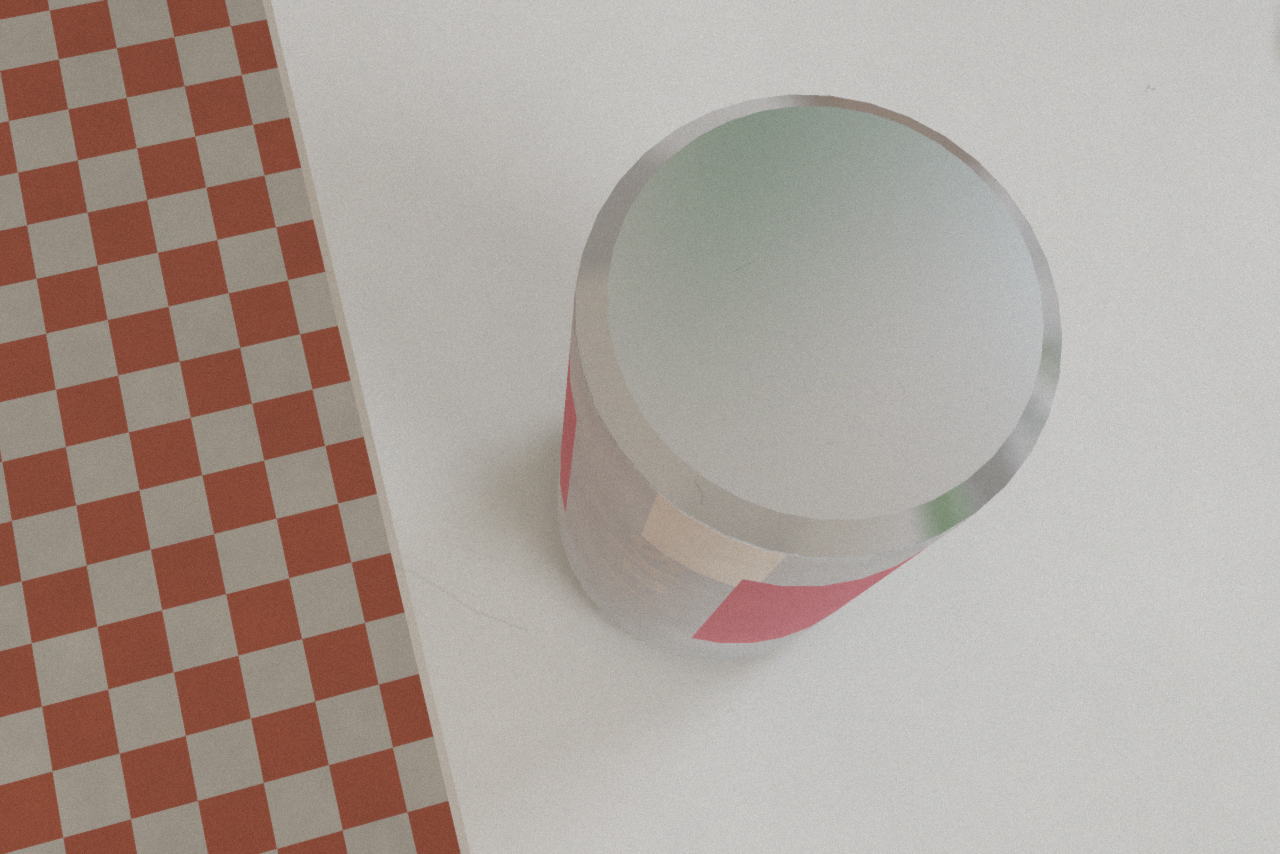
- Depth reading at the spot at x=1249, y=150? Reply in plain English.
- I'd say 333 mm.
- How far does the can @ x=793, y=369 lie from the point of view of this shot? Reply in plain English.
- Its depth is about 178 mm.
- Between the spot at x=218, y=144 and the spot at x=757, y=231, what's closest to the camera? Reply in plain English.
- Going with the spot at x=757, y=231.
- Estimate the camera's range to the spot at x=878, y=576. Reply in plain English.
- About 205 mm from the camera.
- In this picture, how far from the camera is the spot at x=671, y=322? Reply in plain English.
- Around 179 mm.
- How far into the scene is the spot at x=810, y=423, counting from the camera? Reply in plain English.
- Its depth is about 176 mm.
- Quick one: depth of the spot at x=957, y=545? Reply in plain English.
- The camera is 300 mm from the spot at x=957, y=545.
